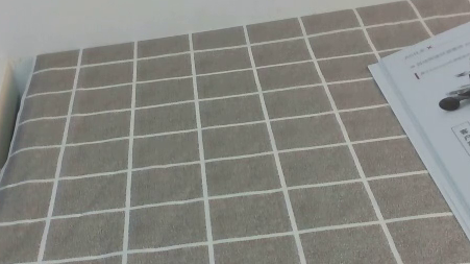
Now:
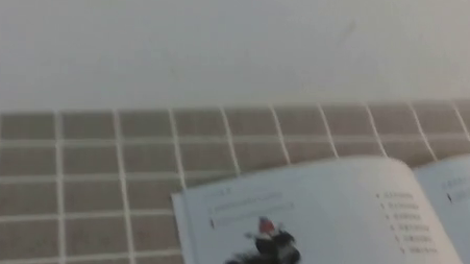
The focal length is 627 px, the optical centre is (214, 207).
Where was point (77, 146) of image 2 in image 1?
[267, 46]
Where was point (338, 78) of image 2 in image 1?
out of view
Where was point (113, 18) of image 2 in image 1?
out of view
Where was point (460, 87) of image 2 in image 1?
out of view
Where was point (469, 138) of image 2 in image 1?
out of view
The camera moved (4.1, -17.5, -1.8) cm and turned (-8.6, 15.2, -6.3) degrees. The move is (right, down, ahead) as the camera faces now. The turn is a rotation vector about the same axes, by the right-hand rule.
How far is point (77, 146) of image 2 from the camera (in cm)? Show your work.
Same point in image 1: (267, 46)
Lens distortion: small
With the camera's turn undone = (267, 46) rotated by (8.6, -15.2, 6.3) degrees = (122, -64)
Disparity in y = -64 − 146 = -210 px
Pixels from centre = -64 − 207 = -271 px
Depth = (focal length × move down − pixels from centre × move ahead) ÷ disparity = (627 × (-17.5) − (-271) × (-1.8)) ÷ (-210) = (-10972.5 − 487.8) ÷ (-210) = -11460.3 ÷ (-210) = 54.6 cm
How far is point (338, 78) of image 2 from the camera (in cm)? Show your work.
Same point in image 1: out of view, so can't triangulate
Depth ≈ 59.8 cm
